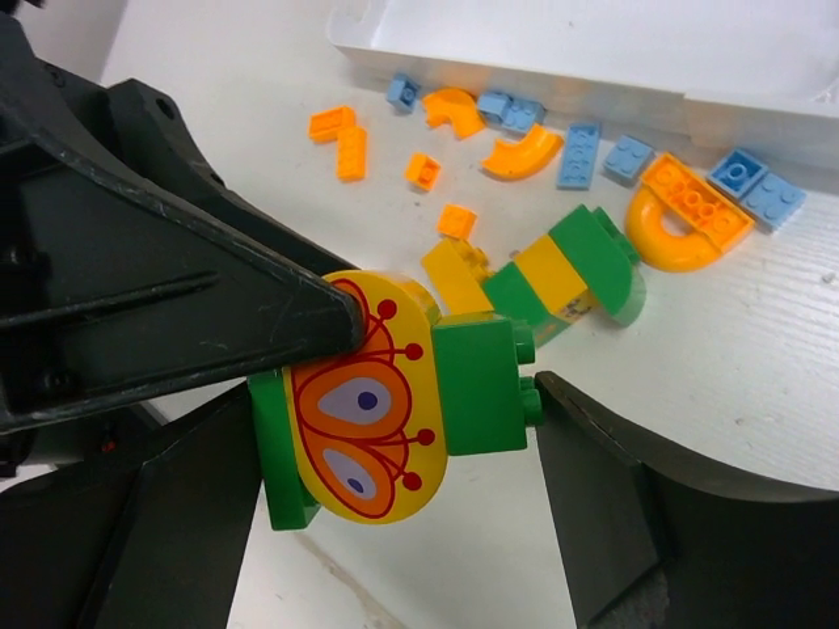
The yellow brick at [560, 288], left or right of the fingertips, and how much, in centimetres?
That's 6.4 cm right.
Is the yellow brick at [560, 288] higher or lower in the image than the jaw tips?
In the image, the yellow brick at [560, 288] appears higher than the jaw tips.
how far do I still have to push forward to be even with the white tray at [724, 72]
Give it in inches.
That'd be 5.5 in.
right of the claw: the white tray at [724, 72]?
Yes.
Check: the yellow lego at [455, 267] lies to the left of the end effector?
No.
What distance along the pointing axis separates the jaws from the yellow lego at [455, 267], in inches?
3.7 in ahead.
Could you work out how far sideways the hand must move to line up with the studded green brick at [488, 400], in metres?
Best guess: 0.020 m right.
